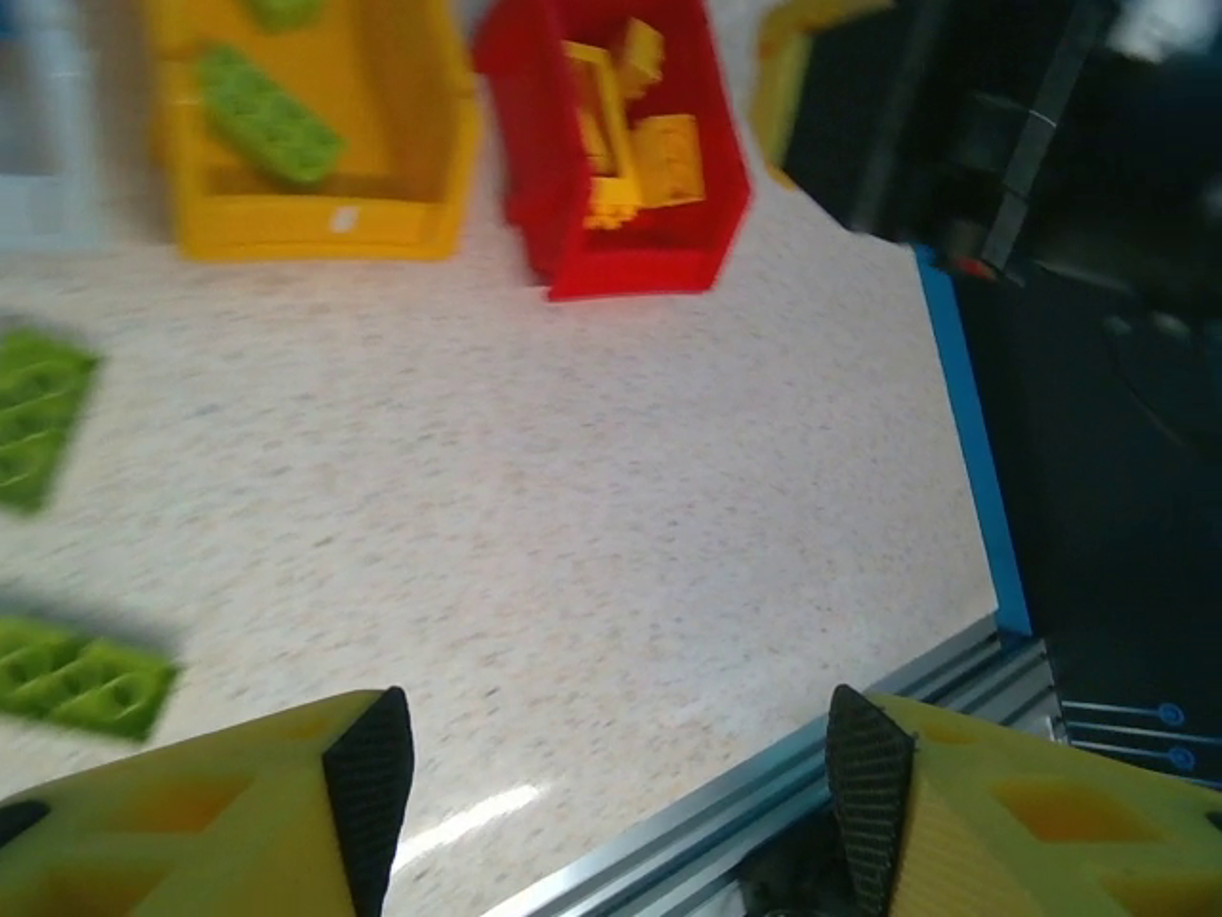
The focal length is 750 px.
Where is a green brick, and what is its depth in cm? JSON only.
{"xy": [256, 115], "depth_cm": 32.4}
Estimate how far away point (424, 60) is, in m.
0.33
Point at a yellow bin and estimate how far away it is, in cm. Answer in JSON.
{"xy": [379, 67], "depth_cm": 37.0}
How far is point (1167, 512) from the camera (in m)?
0.59
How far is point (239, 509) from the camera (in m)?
0.32
